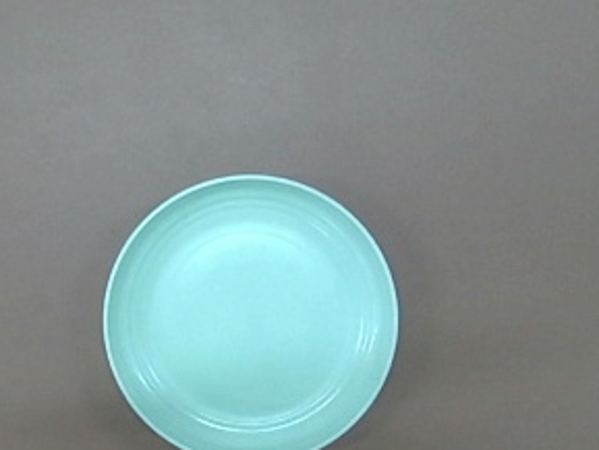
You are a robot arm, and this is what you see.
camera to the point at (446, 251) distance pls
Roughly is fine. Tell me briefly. The z-distance from the camera to the point at (446, 251) is 23 inches.
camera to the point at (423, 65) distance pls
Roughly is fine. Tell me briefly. The z-distance from the camera to the point at (423, 65) is 22 inches.
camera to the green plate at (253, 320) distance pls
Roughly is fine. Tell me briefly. The z-distance from the camera to the green plate at (253, 320) is 22 inches.
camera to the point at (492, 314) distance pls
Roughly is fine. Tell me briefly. The z-distance from the camera to the point at (492, 314) is 23 inches.
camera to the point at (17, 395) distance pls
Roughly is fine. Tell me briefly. The z-distance from the camera to the point at (17, 395) is 21 inches.
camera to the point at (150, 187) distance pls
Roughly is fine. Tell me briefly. The z-distance from the camera to the point at (150, 187) is 22 inches.
